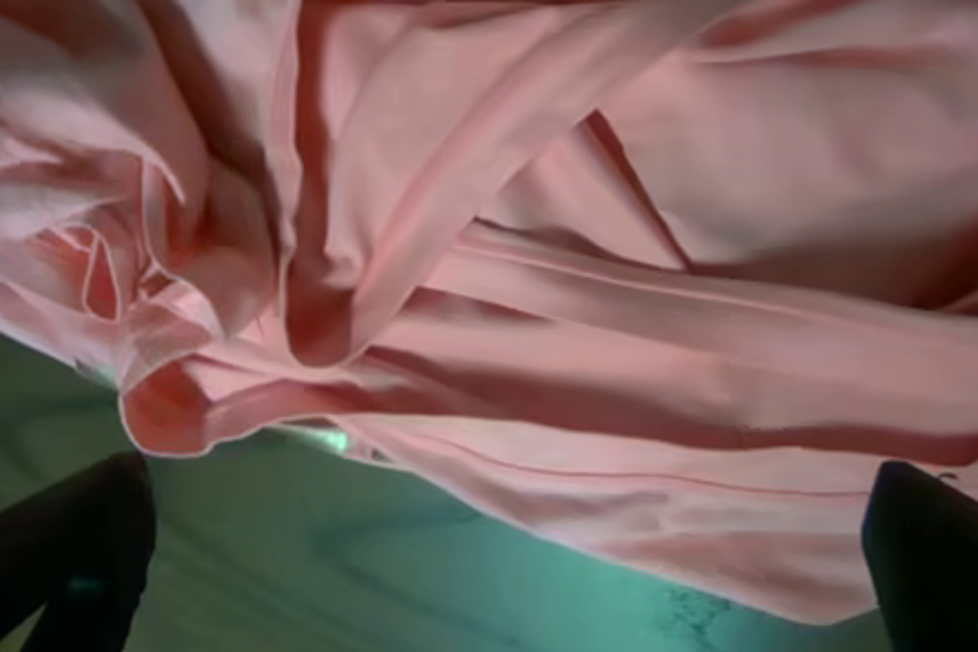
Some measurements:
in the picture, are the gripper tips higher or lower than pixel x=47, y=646 higher
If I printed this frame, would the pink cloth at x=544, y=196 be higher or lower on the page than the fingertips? higher
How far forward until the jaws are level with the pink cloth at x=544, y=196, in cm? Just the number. 12.1
